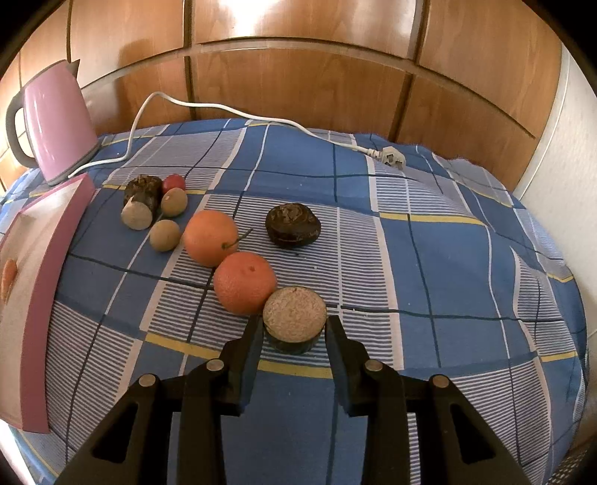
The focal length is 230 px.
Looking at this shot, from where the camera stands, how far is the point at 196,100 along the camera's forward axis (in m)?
0.33

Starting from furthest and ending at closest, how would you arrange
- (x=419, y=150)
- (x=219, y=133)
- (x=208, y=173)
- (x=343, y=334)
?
(x=419, y=150), (x=219, y=133), (x=208, y=173), (x=343, y=334)

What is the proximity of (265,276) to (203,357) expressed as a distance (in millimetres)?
63

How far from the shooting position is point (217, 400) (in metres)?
0.07

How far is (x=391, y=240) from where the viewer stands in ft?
0.64

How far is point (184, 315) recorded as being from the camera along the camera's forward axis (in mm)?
138

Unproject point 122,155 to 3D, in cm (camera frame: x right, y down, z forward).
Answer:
(-28.0, -17.2, 26.9)

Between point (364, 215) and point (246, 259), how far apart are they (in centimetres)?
13.2

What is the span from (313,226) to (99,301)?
18.3 cm

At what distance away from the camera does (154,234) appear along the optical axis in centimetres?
15.8

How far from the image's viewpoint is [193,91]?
12.29 inches

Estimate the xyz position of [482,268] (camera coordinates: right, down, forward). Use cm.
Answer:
(19.4, 0.8, 17.7)

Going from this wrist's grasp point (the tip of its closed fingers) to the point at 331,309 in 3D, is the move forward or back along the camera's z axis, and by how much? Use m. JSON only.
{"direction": "forward", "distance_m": 0.020}

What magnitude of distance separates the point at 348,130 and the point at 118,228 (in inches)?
15.19

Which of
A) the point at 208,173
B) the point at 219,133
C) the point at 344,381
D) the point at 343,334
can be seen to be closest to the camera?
the point at 344,381

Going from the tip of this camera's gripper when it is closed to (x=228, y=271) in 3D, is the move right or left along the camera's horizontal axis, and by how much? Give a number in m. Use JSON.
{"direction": "left", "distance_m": 0.038}

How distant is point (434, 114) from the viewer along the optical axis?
29.6 cm

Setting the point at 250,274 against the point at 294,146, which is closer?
the point at 250,274

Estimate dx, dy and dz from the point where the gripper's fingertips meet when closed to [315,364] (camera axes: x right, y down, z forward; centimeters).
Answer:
(1.2, 2.5, -0.3)

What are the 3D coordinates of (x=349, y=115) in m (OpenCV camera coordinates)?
(0.098, -0.254, 0.336)

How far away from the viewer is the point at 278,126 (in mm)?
284

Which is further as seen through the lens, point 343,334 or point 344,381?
point 343,334

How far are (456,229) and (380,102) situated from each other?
26.8cm

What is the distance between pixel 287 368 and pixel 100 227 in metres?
0.23

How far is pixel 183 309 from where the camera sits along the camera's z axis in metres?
0.14

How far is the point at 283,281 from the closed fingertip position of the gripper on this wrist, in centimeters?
4.0

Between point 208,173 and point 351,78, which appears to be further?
point 351,78
